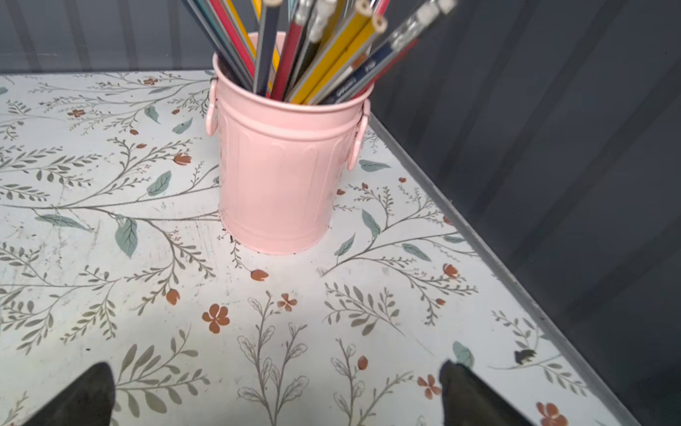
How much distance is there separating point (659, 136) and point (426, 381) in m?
0.201

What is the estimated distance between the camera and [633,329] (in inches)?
10.61

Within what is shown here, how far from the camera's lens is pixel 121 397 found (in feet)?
0.519

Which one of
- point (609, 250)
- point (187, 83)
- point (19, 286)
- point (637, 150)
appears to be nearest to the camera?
point (19, 286)

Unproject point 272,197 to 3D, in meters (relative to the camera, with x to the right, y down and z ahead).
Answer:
(-0.044, -0.009, 0.204)

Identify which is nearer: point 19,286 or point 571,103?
point 19,286

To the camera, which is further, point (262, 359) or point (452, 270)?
point (452, 270)

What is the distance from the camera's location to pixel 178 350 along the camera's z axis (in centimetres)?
18.1

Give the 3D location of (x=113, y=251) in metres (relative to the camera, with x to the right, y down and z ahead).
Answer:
(-0.156, 0.026, 0.206)

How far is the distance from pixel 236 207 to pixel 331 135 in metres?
0.085

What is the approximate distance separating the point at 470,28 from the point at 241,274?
30.2 cm

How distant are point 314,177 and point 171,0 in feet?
1.104

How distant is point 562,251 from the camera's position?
0.299 meters

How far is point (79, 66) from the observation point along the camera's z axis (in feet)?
1.192

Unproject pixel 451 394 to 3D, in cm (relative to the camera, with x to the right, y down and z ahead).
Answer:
(2.9, 4.7, 10.2)

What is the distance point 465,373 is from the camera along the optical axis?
98mm

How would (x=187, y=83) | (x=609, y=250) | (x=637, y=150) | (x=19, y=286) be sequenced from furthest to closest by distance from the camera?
1. (x=187, y=83)
2. (x=609, y=250)
3. (x=637, y=150)
4. (x=19, y=286)

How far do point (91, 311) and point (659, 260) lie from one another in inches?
13.93

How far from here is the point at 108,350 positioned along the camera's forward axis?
16.9 centimetres

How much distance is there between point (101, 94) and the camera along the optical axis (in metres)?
0.315

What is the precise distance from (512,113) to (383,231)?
0.499ft

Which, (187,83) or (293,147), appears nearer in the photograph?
(293,147)

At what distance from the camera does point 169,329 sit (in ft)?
0.611
